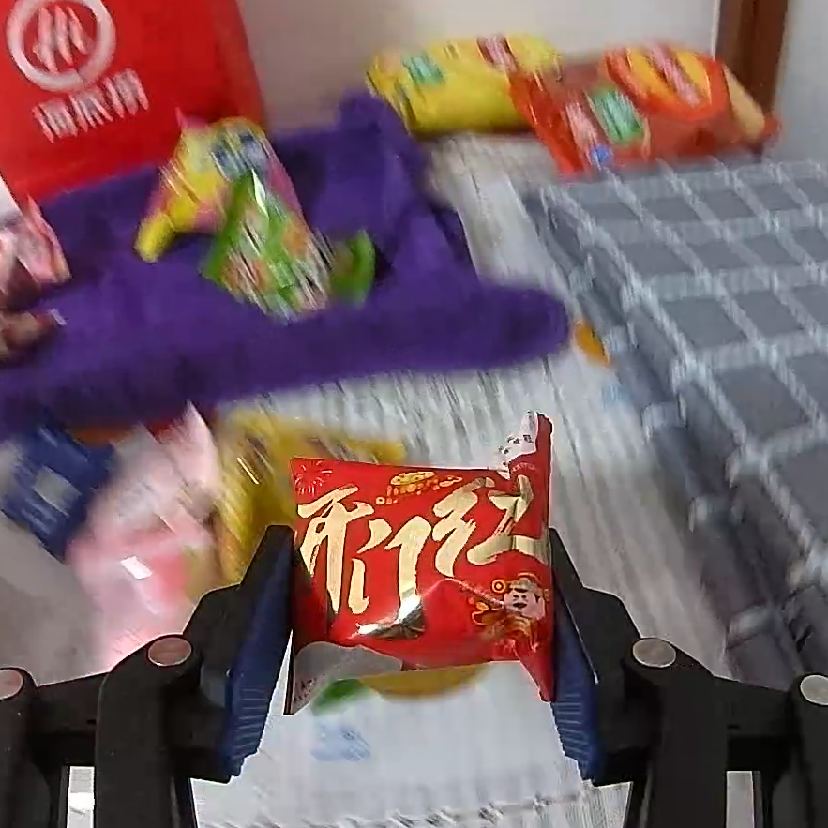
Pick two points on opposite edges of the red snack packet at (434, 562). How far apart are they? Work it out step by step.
True span ≈ 4.3 cm
Edges: (297, 564), (548, 562)
Span in pixels = √((548 - 297)² + (564 - 562)²) = 251 px
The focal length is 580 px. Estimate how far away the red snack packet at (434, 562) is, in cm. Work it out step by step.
Depth = focal length · true span / span in pixels = 580 · 4.3 / 251 = 9.9 cm
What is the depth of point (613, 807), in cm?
13.3
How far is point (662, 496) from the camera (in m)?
0.201
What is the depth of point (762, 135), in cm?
34.6
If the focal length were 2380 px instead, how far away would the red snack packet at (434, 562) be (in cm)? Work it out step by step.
Depth = focal length · true span / span in pixels = 2380 · 4.3 / 251 = 40.8 cm
